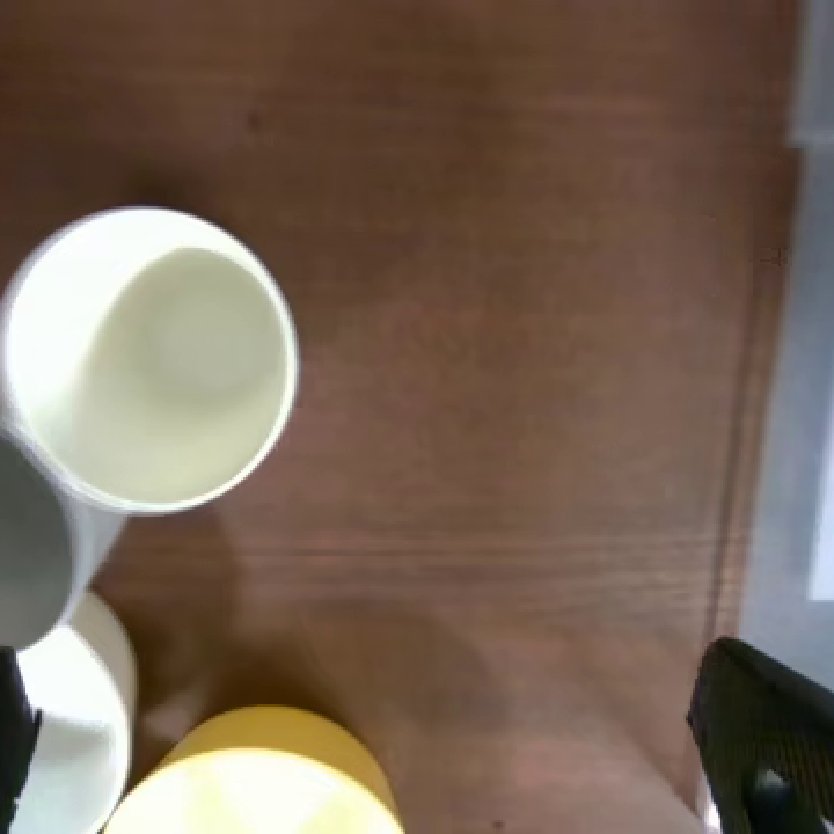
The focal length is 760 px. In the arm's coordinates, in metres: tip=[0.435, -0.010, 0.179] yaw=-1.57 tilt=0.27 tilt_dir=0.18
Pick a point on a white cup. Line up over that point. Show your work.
White cup: pixel (144, 334)
Where the gripper would land: (392, 411)
Gap right in the picture ≈ -0.090 m
Gap up in the picture ≈ 0.029 m
Picture right, in the arm's axes = (cos(yaw), sin(yaw)) = (cos(-1.57), sin(-1.57)) = (0.001, -1.000)
Picture up, in the arm's axes = (-sin(yaw), cos(yaw)) = (1.000, 0.001)
Move = gap right · picture right + gap up · picture up = -0.090 · (0.001, -1.000) + 0.029 · (1.000, 0.001) = (0.029, 0.090) m
Goal = tip + move = (0.435, -0.010) + (0.029, 0.090) = (0.464, 0.080) m
Distance to move = √(0.029² + 0.090²) = 0.095 m
Lined up to begin with (within 0.02 m)? 0.095 ≥ 0.02, so no
